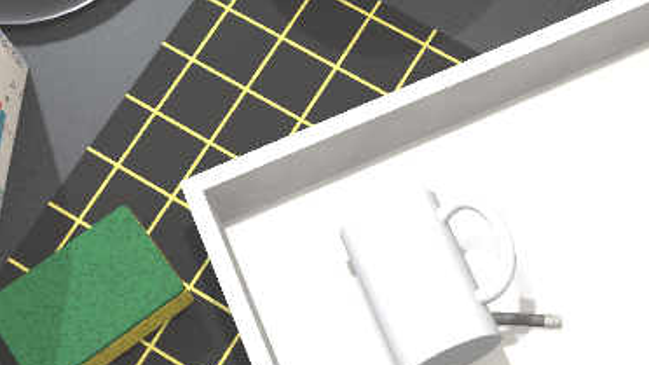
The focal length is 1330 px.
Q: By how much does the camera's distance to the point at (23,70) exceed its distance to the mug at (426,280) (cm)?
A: 15.3 centimeters
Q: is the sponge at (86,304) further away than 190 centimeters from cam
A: No
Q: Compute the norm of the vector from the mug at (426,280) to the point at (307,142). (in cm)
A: 11.9 centimeters
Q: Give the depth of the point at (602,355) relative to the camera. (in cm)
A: 86.2 centimeters
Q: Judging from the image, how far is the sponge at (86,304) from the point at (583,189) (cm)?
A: 33.8 centimeters
